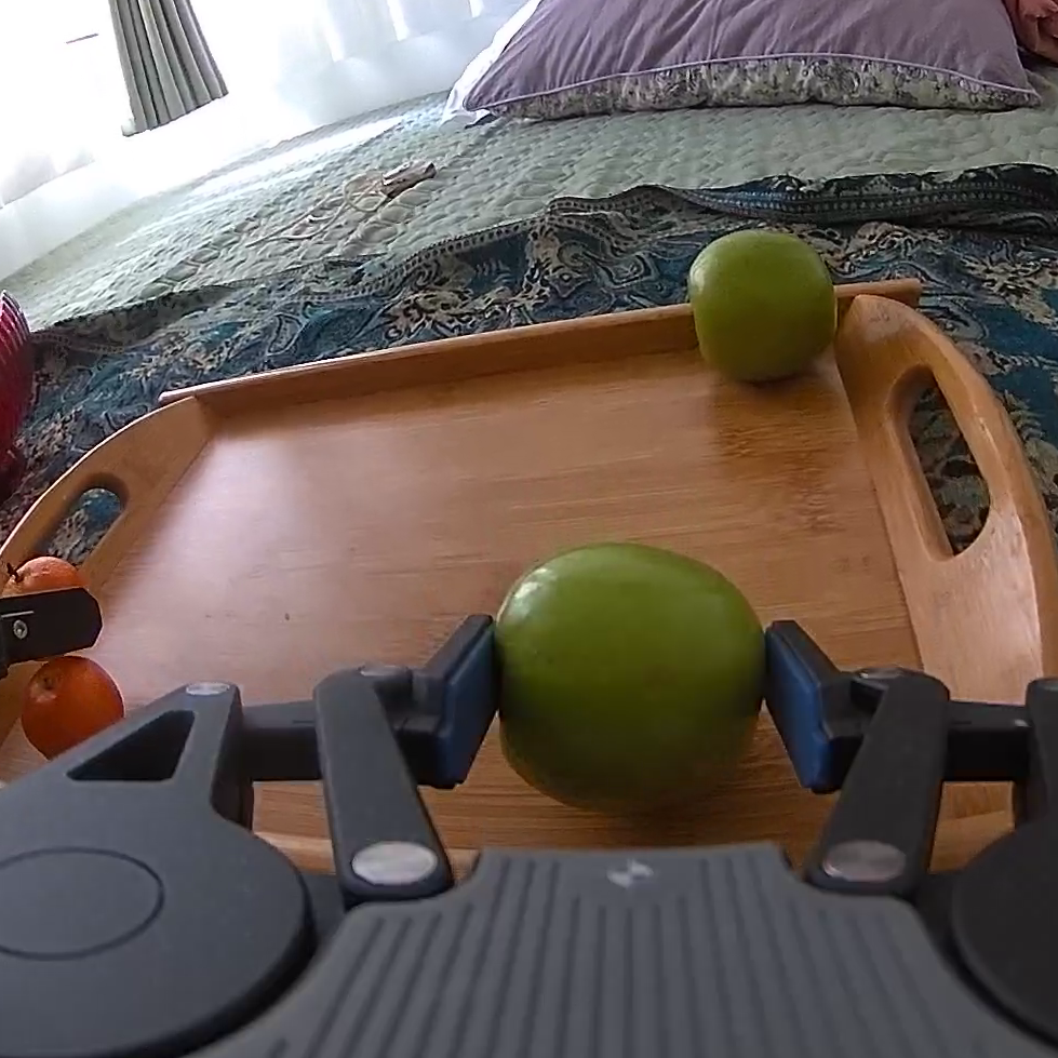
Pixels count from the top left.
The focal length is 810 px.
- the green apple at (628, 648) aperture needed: 4.1 centimetres.
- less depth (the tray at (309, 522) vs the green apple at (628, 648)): The green apple.
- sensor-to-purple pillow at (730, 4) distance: 78.5 centimetres.
